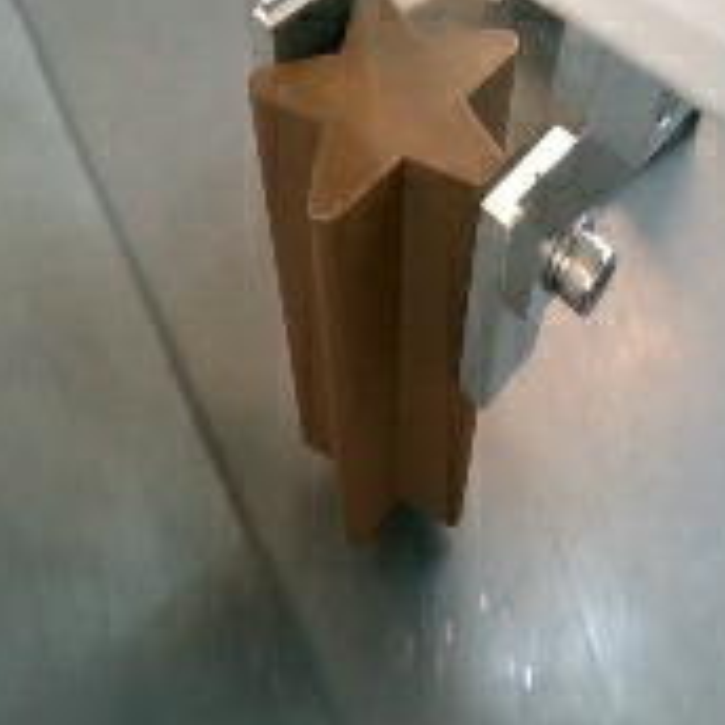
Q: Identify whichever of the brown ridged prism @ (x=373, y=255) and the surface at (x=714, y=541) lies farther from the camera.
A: the surface at (x=714, y=541)
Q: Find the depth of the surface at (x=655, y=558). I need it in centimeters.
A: 19.9 centimeters
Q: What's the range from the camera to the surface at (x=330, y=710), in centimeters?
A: 18.5 centimeters
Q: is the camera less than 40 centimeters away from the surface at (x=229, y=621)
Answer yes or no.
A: yes
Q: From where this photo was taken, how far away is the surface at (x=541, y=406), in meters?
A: 0.225 meters
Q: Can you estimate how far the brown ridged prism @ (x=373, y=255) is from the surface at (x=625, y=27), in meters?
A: 0.057 meters
